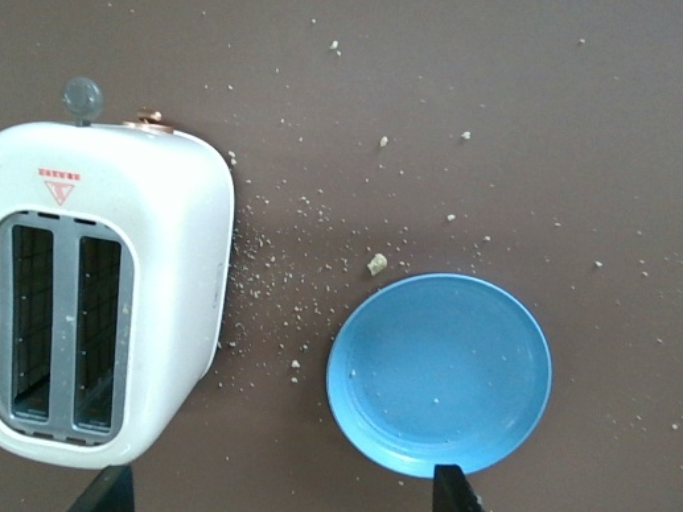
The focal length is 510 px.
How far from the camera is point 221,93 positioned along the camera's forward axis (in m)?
0.429

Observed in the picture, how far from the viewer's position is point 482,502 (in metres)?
0.505

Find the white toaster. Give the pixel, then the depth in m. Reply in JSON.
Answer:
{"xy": [95, 298], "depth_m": 0.330}

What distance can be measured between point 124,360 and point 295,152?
22.3 cm

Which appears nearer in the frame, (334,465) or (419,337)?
(419,337)

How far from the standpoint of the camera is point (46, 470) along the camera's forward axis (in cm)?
50.3

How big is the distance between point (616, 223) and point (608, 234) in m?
0.011

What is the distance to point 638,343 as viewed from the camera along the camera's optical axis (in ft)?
1.541

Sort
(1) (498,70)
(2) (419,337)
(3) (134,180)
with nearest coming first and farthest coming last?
(3) (134,180), (1) (498,70), (2) (419,337)

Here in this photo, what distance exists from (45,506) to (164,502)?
13.0cm

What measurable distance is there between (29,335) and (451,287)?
32.3 centimetres

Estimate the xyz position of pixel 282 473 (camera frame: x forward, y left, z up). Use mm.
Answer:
(501, 60, -219)

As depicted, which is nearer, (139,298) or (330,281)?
(139,298)

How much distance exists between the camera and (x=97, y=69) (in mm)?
425

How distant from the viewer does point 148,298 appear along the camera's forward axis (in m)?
0.298

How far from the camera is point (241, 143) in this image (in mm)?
437

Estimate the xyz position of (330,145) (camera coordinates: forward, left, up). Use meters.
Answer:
(0.437, 0.009, 0.092)

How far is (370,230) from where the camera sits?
45.1 cm
